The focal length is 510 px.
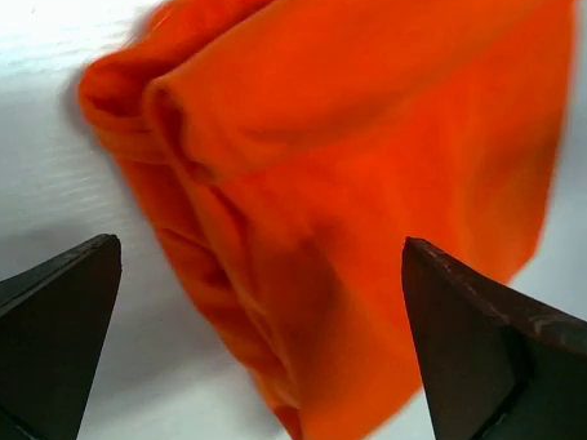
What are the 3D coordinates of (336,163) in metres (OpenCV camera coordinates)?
(0.016, -0.021, 0.190)

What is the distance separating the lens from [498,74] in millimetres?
242

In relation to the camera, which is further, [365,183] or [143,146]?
[365,183]

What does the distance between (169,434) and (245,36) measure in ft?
0.593

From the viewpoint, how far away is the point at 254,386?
25.1 centimetres

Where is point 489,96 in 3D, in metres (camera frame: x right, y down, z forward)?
(0.094, -0.060, 0.242)

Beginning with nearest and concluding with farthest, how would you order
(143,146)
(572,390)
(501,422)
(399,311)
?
(572,390) < (501,422) < (143,146) < (399,311)

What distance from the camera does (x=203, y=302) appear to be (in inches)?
8.42

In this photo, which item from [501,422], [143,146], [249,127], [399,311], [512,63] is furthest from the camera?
[512,63]

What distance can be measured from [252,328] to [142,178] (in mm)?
73

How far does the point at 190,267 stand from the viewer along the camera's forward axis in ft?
0.671

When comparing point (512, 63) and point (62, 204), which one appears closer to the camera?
point (62, 204)

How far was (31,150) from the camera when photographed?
17.4cm

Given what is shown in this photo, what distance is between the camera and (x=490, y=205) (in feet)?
0.880

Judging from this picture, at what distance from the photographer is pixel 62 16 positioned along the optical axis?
0.168m

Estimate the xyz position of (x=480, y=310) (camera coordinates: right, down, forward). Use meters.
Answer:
(0.034, 0.016, 0.093)

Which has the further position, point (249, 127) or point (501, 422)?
point (249, 127)

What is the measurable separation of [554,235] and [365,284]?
0.237 meters

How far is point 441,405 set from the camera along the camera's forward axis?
0.382ft

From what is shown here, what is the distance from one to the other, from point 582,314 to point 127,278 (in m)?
0.366

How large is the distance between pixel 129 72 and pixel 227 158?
5.8 cm

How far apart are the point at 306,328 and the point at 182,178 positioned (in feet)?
0.222

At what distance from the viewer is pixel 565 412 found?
6.7cm
